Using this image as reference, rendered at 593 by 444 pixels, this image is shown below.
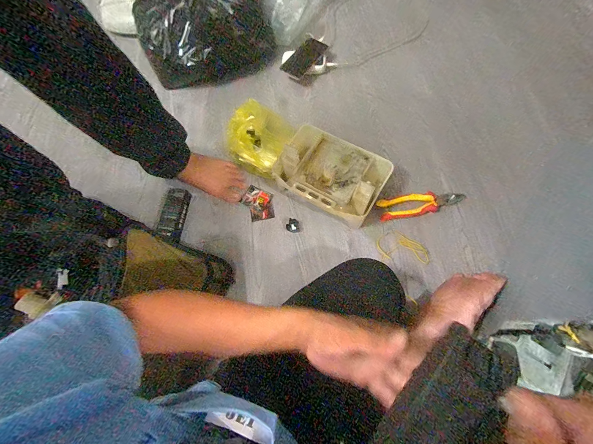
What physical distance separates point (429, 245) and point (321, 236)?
0.25 m

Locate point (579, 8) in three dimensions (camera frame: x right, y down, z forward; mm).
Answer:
(1038, -783, 1028)

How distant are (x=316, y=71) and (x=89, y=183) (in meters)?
0.73

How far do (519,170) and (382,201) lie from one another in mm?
349

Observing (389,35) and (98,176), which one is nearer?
(98,176)

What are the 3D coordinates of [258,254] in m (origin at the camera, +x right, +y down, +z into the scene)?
(-0.089, 0.078, 0.666)

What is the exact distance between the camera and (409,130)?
0.77 meters

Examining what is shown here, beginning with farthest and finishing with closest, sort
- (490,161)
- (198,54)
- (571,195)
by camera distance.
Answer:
(198,54), (490,161), (571,195)

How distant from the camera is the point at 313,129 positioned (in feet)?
2.26

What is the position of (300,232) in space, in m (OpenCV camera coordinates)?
(0.010, 0.025, 0.673)

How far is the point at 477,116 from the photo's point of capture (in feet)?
2.49

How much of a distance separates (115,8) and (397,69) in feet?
3.29

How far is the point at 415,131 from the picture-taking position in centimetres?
76.0

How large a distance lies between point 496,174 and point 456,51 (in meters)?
0.44

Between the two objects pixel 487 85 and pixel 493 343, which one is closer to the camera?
pixel 493 343

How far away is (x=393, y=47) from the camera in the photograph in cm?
89.5

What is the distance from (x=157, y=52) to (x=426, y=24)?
0.84 metres

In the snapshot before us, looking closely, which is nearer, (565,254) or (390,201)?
(565,254)

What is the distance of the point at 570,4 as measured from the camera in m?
1.04

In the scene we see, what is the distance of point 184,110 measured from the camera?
0.81 m

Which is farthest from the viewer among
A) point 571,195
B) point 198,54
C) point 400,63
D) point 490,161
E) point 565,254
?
point 400,63

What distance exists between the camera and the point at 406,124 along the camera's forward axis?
773 millimetres

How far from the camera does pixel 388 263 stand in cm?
63.6
